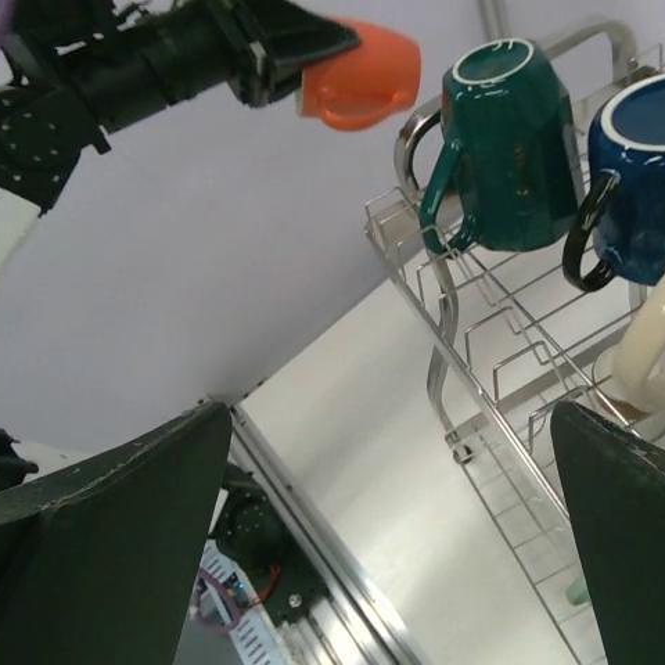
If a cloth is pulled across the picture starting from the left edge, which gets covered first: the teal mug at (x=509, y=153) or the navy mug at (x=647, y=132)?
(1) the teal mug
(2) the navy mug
(1) the teal mug
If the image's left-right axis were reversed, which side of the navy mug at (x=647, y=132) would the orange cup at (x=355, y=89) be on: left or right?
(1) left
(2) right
(2) right
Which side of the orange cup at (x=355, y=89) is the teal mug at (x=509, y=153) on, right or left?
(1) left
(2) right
(2) right
